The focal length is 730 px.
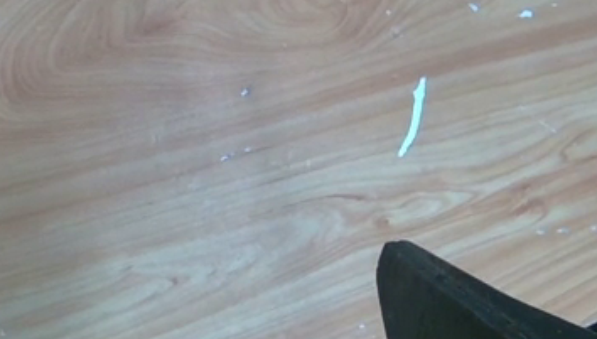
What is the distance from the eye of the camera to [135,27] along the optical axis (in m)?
0.258

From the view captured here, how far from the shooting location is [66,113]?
0.811ft

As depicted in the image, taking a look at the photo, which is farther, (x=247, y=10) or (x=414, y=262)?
(x=247, y=10)

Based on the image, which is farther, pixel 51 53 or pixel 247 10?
pixel 247 10

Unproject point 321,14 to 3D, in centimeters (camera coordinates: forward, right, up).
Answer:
(29.0, 0.7, 6.1)

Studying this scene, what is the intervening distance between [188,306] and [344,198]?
0.075 m

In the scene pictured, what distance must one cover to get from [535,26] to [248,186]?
14.8cm

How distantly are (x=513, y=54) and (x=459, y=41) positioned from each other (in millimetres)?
27

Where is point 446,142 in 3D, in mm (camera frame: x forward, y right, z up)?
(313, 58, 11)

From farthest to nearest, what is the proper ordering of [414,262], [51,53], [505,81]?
1. [505,81]
2. [51,53]
3. [414,262]

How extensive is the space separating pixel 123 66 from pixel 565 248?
0.206 m

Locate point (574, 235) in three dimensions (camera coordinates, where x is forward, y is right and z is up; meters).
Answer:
(0.339, 0.116, -0.028)

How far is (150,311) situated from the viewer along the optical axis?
10.20 inches

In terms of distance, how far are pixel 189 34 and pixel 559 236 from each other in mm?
183

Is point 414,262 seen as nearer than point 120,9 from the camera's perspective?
Yes

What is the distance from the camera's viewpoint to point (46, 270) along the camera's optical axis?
244mm

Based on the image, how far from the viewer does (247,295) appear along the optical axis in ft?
0.902

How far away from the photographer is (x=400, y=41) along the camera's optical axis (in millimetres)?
304

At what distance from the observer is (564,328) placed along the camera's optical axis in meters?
0.105

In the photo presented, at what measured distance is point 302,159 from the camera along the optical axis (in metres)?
0.285

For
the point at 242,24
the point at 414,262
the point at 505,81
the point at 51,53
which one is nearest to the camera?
the point at 414,262

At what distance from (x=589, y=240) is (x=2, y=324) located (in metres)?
0.249

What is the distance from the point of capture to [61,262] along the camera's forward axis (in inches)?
9.68
